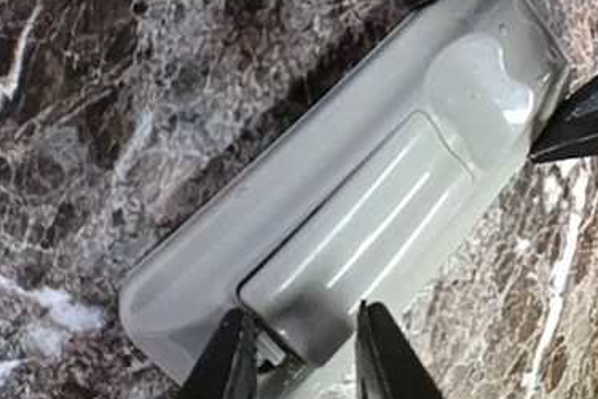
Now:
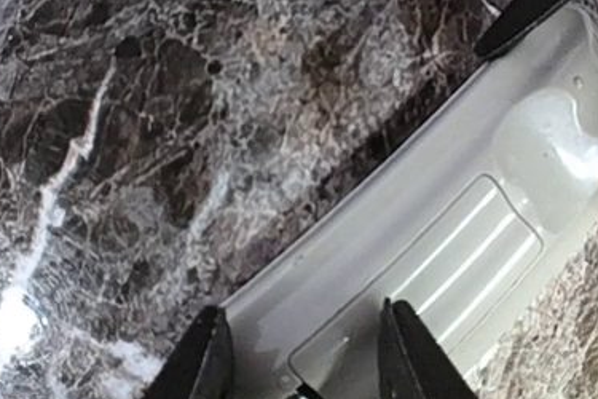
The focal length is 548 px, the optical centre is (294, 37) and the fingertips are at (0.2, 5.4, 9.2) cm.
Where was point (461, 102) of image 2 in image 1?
[395, 43]
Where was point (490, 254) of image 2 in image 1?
[427, 188]
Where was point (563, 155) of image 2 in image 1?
[490, 96]
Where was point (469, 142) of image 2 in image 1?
[402, 82]
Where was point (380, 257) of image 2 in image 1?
[320, 188]
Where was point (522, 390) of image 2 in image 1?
[445, 334]
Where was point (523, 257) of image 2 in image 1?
[456, 192]
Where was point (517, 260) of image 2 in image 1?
[449, 195]
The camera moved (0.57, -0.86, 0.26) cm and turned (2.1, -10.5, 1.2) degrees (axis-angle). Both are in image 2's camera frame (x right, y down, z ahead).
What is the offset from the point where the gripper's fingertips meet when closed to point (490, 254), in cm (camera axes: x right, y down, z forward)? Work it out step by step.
Match in image 1: (427, 188)
Lens distortion: too large to triangulate
Depth by eye: about 10.3 cm
Right of the camera: about 4.1 cm
Down from the camera: about 4.5 cm
Offset = (right, down, depth) - fingertips = (4.1, 4.5, 10.3) - (0.2, 5.4, 9.2) = (3.9, -0.9, 1.1) cm
Between the fingers? maybe
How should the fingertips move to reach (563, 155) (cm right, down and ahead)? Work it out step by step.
Match in image 1: (490, 96)
Lens distortion: too large to triangulate
Depth by eye: about 11.2 cm
Right of the camera: about 6.1 cm
Down from the camera: about 2.7 cm
Offset = (right, down, depth) - fingertips = (6.1, 2.7, 11.2) - (0.2, 5.4, 9.2) = (5.9, -2.7, 2.0) cm
Between the fingers? no
